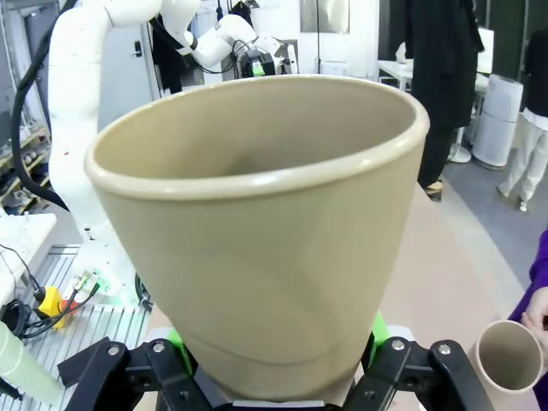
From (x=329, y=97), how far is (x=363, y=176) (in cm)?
6.3

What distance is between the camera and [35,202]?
7.839 feet

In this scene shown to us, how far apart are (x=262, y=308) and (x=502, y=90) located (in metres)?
2.956

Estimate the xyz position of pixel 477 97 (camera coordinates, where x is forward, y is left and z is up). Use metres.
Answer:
(2.560, -2.015, 1.085)

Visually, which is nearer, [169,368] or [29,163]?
[169,368]

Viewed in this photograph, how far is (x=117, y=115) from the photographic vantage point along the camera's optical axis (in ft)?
11.931

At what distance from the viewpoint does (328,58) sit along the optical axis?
349.9cm

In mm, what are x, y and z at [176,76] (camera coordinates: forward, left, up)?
(3383, 1144, 1522)

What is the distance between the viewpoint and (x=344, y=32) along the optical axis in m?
3.318

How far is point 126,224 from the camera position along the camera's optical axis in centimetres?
5.5

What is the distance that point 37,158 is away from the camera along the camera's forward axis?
7.951 feet

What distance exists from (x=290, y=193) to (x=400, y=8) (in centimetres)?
414.0

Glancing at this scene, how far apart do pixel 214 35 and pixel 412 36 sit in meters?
1.664

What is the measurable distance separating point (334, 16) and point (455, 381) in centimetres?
391.3

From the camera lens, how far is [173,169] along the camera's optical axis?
10.4 cm

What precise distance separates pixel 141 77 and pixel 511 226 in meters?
4.087

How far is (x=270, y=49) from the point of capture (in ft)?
2.528

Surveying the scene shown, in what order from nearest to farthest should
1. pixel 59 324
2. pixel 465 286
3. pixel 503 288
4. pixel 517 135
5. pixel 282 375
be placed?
pixel 282 375 → pixel 465 286 → pixel 59 324 → pixel 503 288 → pixel 517 135

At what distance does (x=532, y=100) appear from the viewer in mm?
1626

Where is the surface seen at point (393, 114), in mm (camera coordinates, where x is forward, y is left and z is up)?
(80, -33, 25)

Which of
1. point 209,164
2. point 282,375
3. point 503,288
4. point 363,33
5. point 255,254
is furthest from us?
point 363,33

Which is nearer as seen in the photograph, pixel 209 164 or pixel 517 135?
pixel 209 164

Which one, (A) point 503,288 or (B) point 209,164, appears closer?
(B) point 209,164
